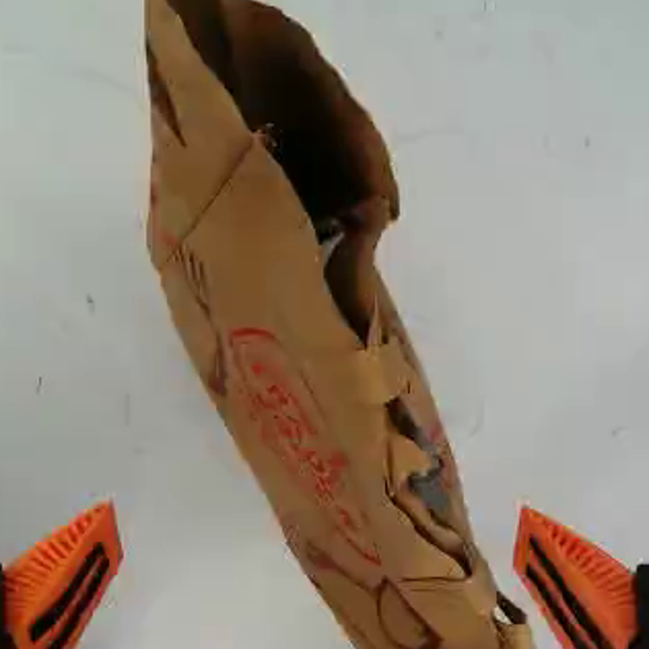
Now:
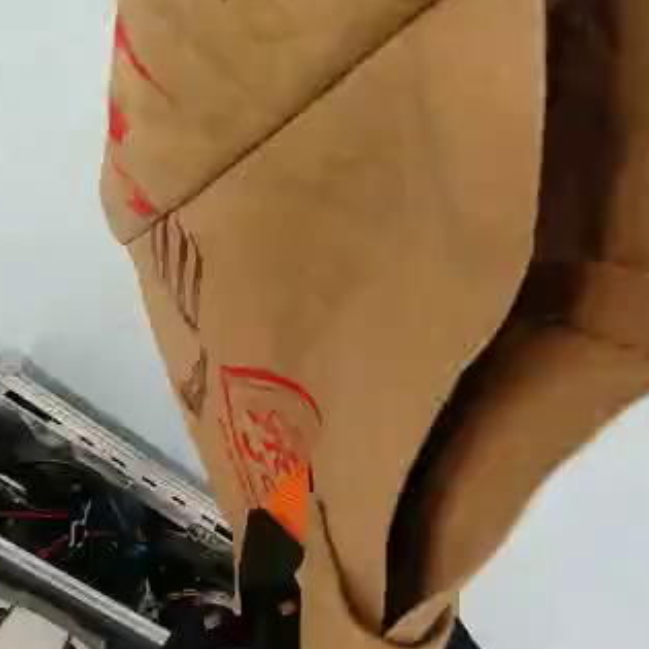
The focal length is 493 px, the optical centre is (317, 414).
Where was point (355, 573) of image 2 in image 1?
moved
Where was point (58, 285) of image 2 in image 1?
out of view
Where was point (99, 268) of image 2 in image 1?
out of view
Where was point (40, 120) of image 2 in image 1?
out of view
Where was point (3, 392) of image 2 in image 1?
out of view
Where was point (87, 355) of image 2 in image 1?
out of view
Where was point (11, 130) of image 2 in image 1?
out of view
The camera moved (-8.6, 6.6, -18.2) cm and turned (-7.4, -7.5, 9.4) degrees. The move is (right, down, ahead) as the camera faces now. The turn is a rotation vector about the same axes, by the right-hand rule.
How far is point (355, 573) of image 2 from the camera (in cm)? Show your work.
In image 1: it moved, so can't triangulate
Depth ≈ 9.2 cm
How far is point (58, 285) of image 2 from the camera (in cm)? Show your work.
In image 1: out of view, so can't triangulate
Depth ≈ 66.6 cm
